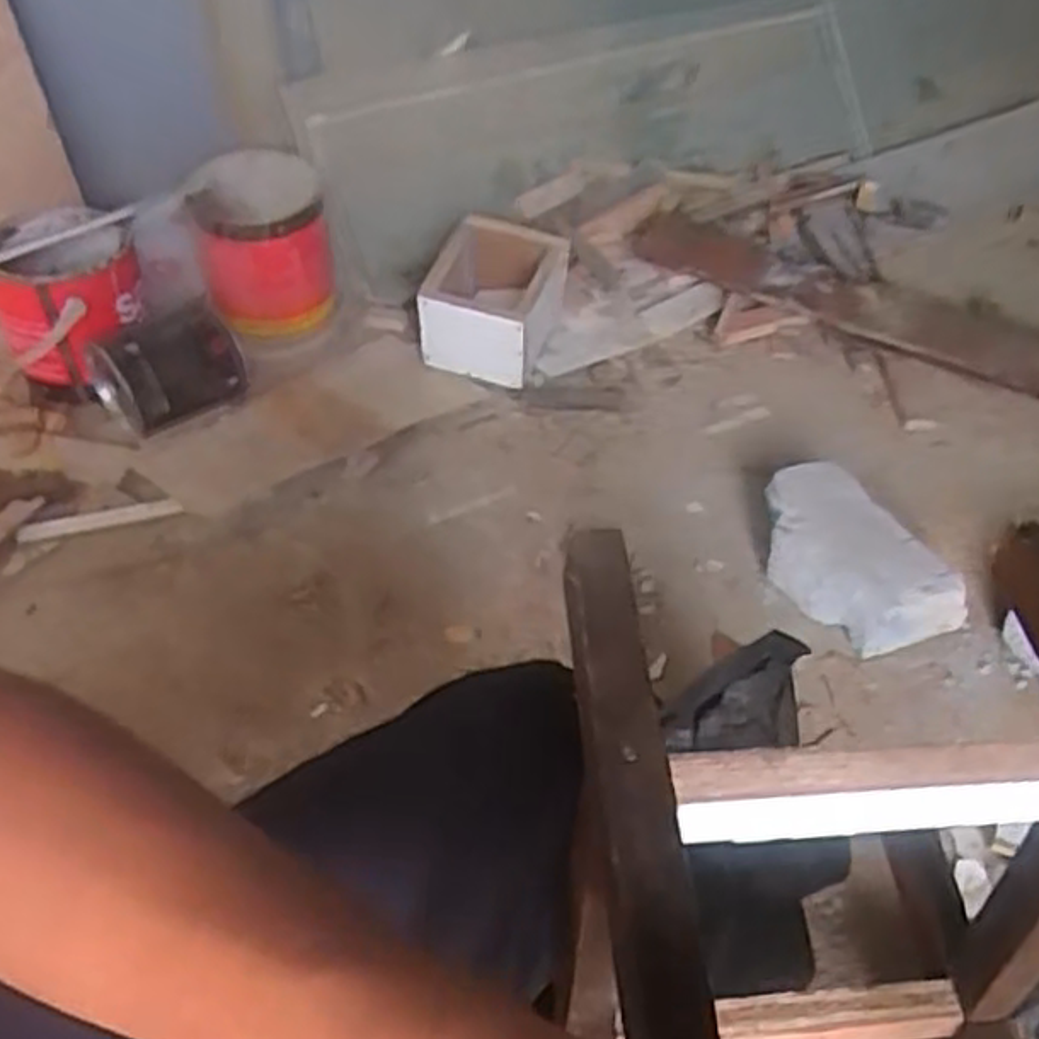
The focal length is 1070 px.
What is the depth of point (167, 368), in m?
1.097
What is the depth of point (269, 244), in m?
1.214
